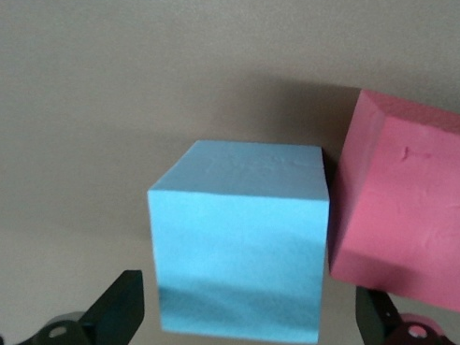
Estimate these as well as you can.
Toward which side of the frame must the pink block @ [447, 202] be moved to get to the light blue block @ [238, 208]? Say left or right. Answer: Left.
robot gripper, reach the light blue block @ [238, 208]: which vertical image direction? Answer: Up.
